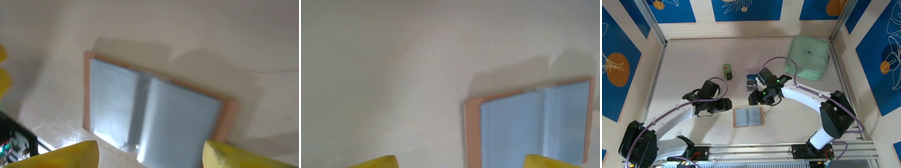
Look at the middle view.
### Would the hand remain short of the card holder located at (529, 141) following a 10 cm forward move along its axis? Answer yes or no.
no

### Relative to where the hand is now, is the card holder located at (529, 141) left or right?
For the card holder located at (529, 141), it's right.

